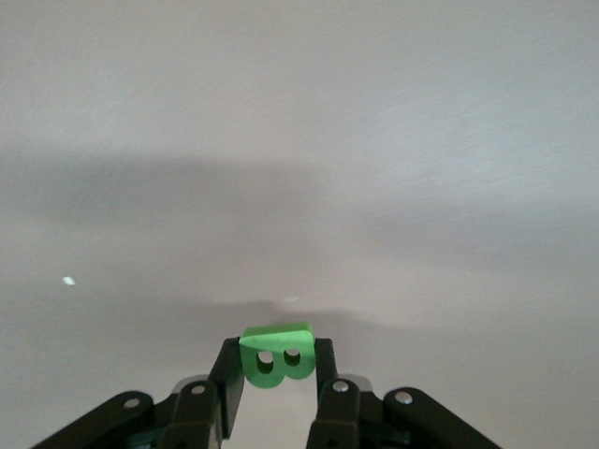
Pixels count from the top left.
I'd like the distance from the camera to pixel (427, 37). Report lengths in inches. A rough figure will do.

Approximately 7 in.

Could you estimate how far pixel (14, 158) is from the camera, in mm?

I'd say 176 mm.

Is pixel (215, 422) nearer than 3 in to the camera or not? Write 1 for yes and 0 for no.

0

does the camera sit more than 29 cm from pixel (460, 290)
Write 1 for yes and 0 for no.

0

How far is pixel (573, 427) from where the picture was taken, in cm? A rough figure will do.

Approximately 20 cm.

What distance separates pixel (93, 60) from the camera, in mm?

About 169 mm.

